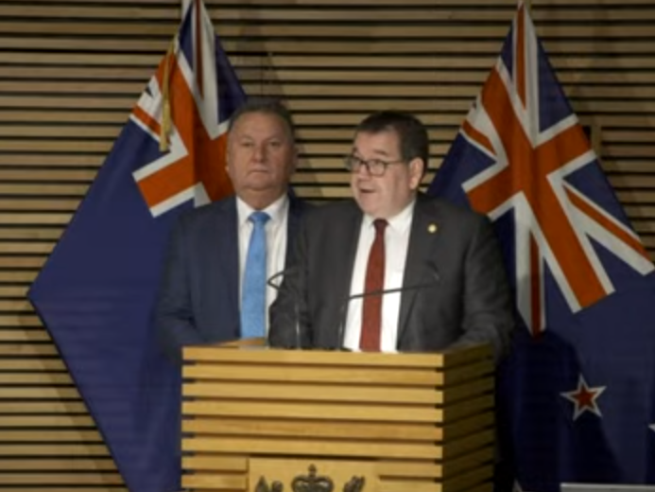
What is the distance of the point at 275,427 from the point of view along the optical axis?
10.4 meters

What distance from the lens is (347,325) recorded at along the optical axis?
38.0 feet

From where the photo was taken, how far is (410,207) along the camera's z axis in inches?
470

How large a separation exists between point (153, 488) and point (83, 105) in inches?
69.8

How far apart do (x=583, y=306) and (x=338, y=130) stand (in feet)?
5.16

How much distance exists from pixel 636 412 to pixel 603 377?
0.65 ft

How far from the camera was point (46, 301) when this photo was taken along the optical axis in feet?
47.8

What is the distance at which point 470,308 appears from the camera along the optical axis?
11.7 metres

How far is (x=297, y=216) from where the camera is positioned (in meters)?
13.6

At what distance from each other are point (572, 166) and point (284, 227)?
1.49 metres

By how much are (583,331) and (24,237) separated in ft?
8.11

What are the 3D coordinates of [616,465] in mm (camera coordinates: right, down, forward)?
(1156, 878, 14523)

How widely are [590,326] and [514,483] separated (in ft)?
2.27

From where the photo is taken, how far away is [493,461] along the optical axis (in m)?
11.4

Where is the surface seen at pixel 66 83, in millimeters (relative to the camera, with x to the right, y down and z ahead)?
(-1094, -680, 15243)

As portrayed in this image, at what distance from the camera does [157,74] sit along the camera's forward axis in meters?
14.7

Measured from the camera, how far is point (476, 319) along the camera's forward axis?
38.2 feet

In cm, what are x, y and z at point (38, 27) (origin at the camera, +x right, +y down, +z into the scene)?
(-121, -91, 1520)
